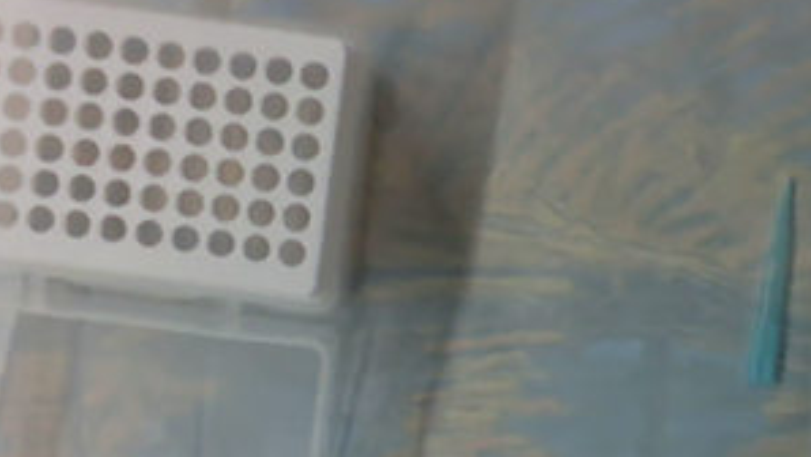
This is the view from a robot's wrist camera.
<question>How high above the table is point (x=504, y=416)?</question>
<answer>0.0 centimeters.</answer>
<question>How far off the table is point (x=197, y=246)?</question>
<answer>5.3 centimeters.</answer>
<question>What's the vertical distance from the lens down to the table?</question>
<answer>40.8 centimeters.</answer>
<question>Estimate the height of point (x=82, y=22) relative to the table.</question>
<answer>5.3 centimeters.</answer>
